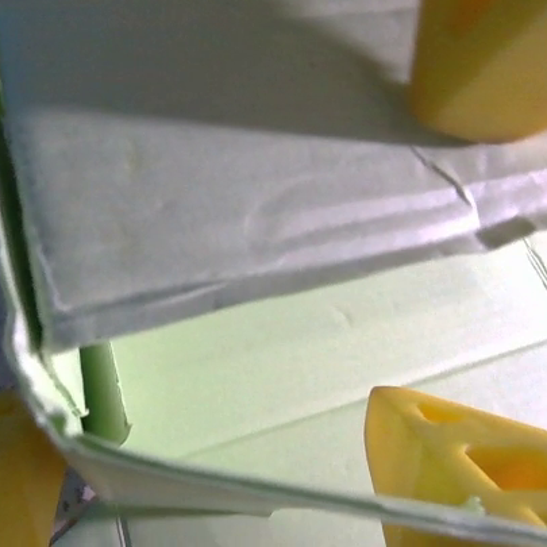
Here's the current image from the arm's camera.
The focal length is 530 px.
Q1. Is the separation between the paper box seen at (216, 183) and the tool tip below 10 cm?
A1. Yes.

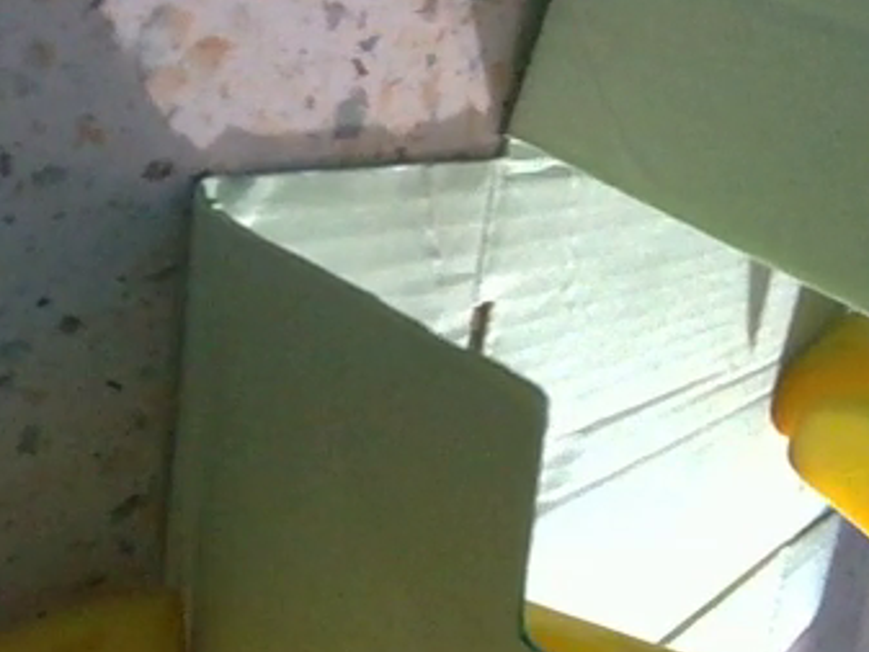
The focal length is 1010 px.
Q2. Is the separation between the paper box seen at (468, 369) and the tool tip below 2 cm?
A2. No.

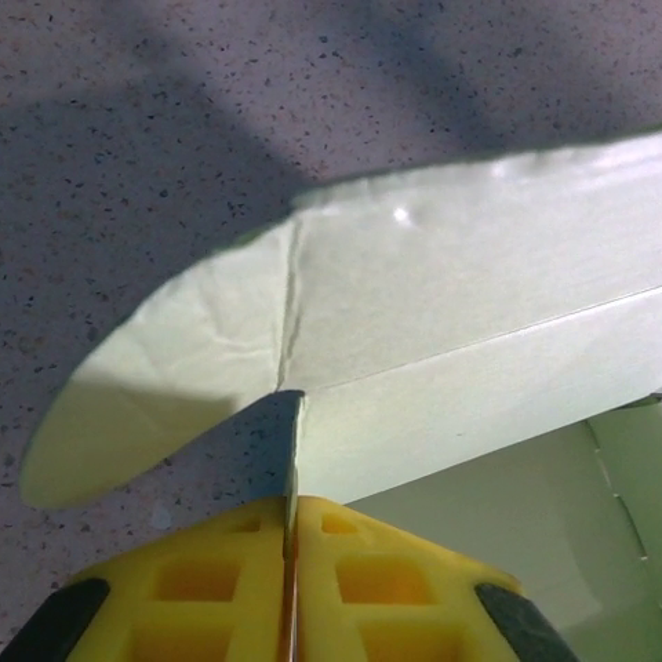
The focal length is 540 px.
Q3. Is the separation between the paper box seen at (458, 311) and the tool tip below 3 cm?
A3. No.

